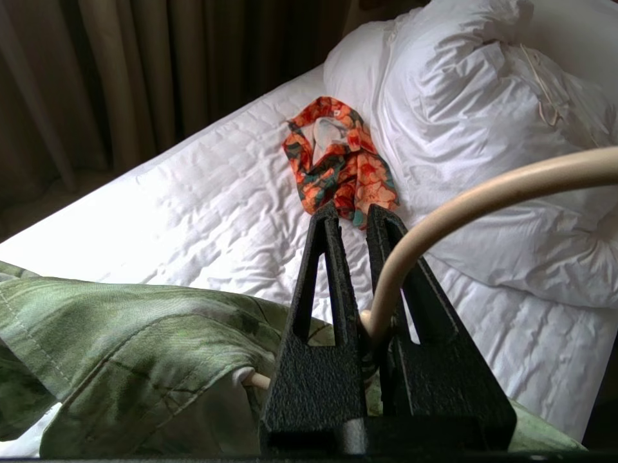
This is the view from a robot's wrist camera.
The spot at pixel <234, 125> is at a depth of 120.9 cm.
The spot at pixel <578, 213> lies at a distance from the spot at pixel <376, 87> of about 60.7 cm.
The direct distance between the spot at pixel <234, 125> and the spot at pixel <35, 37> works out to 89.2 cm.
